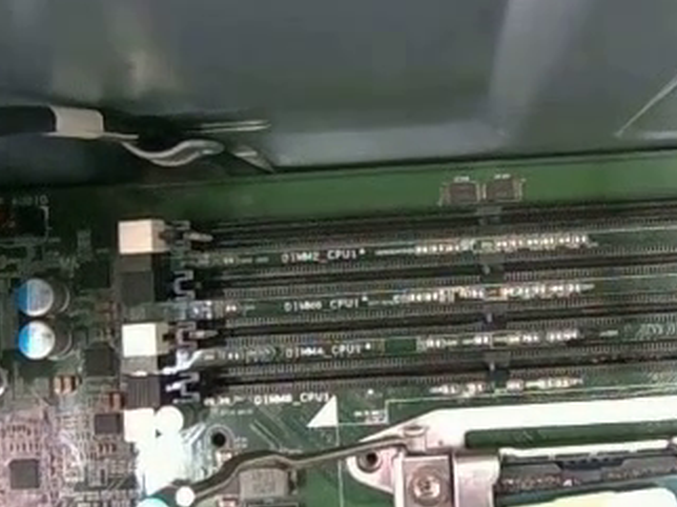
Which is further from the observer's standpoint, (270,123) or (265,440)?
(265,440)

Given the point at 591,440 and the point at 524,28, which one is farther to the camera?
the point at 591,440

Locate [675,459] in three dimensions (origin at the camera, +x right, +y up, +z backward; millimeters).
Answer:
(70, -43, -166)

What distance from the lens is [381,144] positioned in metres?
0.167

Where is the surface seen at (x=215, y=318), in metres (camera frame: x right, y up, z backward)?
(-0.026, -0.014, -0.181)

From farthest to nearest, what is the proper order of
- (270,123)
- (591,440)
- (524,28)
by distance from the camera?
1. (591,440)
2. (270,123)
3. (524,28)

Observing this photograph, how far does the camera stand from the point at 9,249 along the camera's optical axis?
19.1cm

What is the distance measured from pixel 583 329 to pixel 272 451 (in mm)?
71

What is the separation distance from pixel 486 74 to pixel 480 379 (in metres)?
0.078

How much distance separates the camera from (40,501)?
0.187 meters

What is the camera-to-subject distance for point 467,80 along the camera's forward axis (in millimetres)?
122

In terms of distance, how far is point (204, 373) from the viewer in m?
0.182

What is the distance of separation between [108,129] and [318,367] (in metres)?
0.065

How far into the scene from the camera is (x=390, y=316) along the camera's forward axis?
17.8 cm

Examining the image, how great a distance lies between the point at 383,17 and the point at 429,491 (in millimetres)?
109

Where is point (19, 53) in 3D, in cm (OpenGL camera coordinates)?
(-3.9, 2.4, -10.8)

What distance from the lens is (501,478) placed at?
16.9cm

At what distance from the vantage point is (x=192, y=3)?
9.1 centimetres

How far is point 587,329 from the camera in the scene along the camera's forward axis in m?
0.173

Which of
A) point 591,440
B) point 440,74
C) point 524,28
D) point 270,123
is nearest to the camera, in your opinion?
point 524,28

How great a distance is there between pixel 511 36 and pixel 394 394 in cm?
9.6

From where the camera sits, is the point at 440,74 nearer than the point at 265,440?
Yes

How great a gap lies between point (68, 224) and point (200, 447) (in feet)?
0.185
